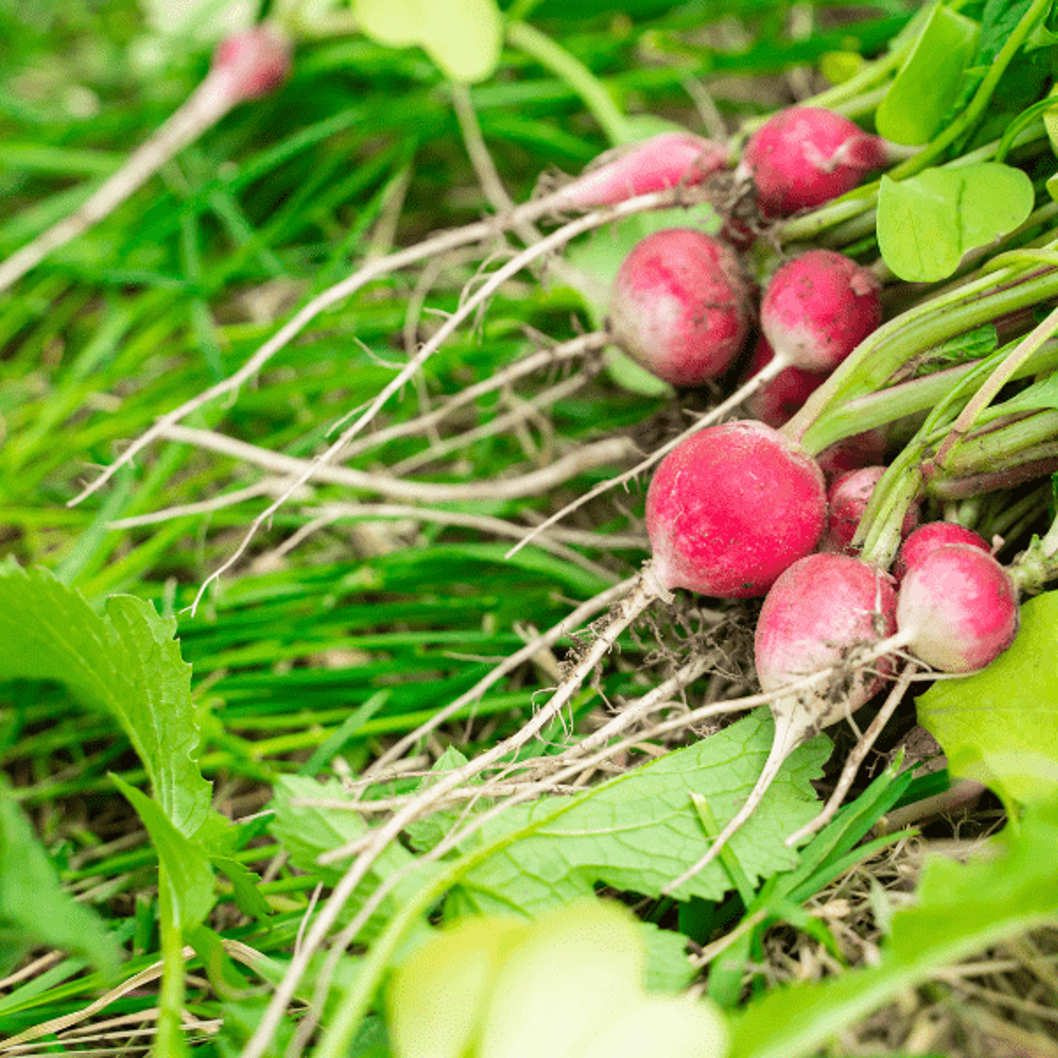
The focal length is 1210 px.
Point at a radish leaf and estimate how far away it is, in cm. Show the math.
Pixel: (947, 216)
Edge pixels: (879, 245), (1030, 180)
Size in the image = √((1030 - 879)² + (245 - 180)²) = 164 px
Actual size ≈ 2.8 cm
Depth = focal length × actual size / size in the image = 1210 × 2.8 / 164 = 20.7 cm
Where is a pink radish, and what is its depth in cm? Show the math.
Pixel: (806, 649)
Edge pixels: (672, 889), (856, 561)
Size in the image = √((856 - 672)² + (889 - 561)²) = 376 px
Actual size ≈ 6.2 cm
Depth = focal length × actual size / size in the image = 1210 × 6.2 / 376 = 20.0 cm
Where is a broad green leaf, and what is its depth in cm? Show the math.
Pixel: (649, 827)
Edge pixels: (455, 891), (819, 771)
Size in the image = √((819 - 455)² + (891 - 771)²) = 383 px
Actual size ≈ 6.2 cm
Depth = focal length × actual size / size in the image = 1210 × 6.2 / 383 = 19.6 cm
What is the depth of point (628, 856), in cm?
19.5
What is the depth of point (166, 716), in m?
0.20
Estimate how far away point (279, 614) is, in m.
0.26
